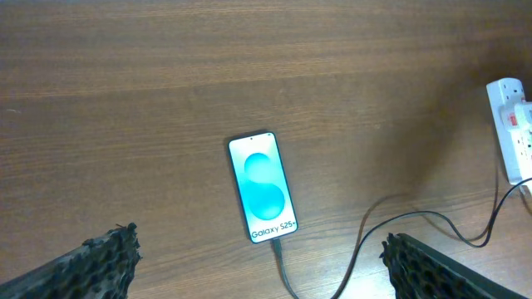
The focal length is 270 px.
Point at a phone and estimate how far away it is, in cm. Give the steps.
Pixel: (253, 149)
Endpoints: (250, 136), (275, 237)
Size in pixels = √((275 − 250)² + (237 − 136)²) = 104 px
Real size ≈ 15.6 cm
Depth = focal length × real size / size in pixels = 270 × 15.6 / 104 = 40.5 cm
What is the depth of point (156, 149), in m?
0.39
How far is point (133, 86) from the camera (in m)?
0.40
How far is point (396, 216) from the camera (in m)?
0.46
